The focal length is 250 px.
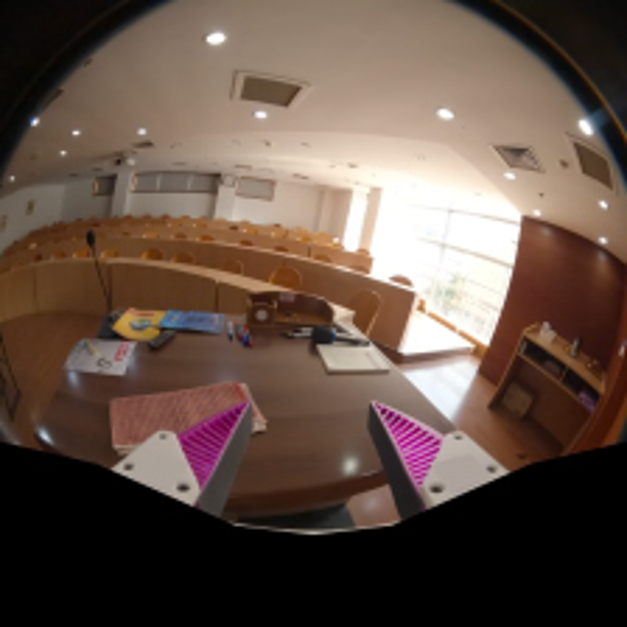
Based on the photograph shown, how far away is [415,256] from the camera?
5640 mm

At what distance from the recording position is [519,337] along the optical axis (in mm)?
2612

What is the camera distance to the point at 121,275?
7.310ft

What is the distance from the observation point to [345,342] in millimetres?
1054

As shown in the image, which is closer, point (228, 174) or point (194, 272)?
point (194, 272)

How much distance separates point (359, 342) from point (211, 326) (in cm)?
64.5

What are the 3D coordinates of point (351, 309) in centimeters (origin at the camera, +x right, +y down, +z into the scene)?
(41.9, -3.8, 273.4)

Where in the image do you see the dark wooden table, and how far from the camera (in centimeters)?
(303, 421), 58.9 centimeters

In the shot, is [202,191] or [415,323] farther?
[202,191]

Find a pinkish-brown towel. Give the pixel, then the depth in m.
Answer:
[174,410], 0.489 m

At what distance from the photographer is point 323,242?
5.60m

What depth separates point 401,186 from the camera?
14.067 feet

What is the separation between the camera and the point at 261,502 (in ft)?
1.24

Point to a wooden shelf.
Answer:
[550, 370]

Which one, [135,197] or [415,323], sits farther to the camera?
[135,197]

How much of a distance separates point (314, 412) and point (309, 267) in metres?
2.83

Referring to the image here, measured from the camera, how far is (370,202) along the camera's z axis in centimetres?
592.9

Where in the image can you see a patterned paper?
(104, 356)

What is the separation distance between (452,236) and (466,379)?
3203mm

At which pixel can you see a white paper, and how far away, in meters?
(354,356), 0.950 meters

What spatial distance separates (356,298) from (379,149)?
1846 millimetres

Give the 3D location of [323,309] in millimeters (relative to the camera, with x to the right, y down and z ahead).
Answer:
(48, -17, 1243)
